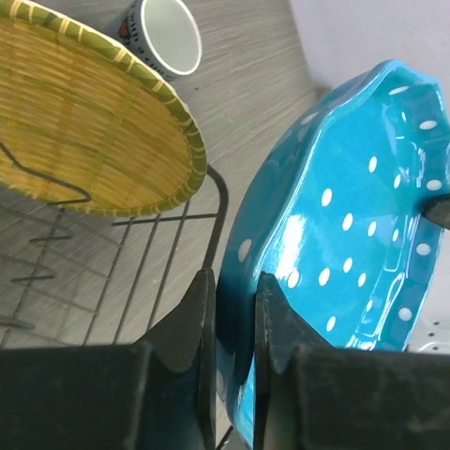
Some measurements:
**Question:** With respect to the yellow woven-pattern plate at x=30, y=102, is the small grey mug at x=167, y=34 on the right or the left as seen in the photo?
**Answer:** right

**Question:** Is the end effector positioned to the right of the rack at x=154, y=273?
**Answer:** Yes.

**Question:** Would a robot that picked up the small grey mug at x=167, y=34 and carried it to the yellow woven-pattern plate at x=30, y=102 need to move it farther from the camera or closer to the camera?
**Answer:** closer

**Question:** Using the rack at x=154, y=273 as the anchor, which vertical direction in the image is the yellow woven-pattern plate at x=30, y=102? Answer up or down.
**Answer:** up

